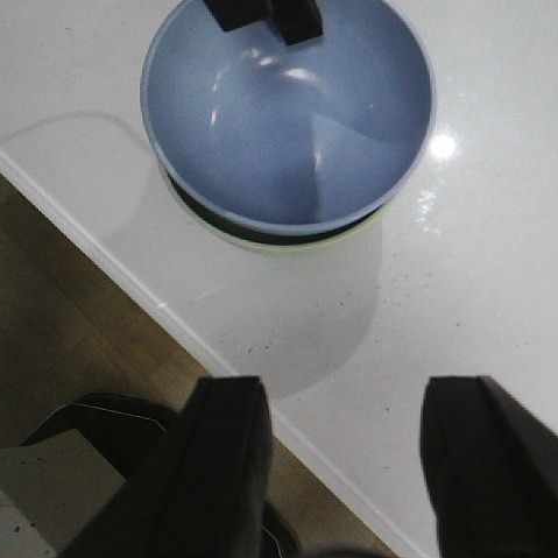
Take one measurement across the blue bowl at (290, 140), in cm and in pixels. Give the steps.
Actual size: about 13.7 cm
Opposite edges: (143, 118), (429, 118)
Size in pixels = 429 - 143 = 286 px
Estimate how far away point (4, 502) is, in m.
0.613
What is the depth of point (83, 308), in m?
1.040
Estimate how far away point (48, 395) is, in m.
0.990
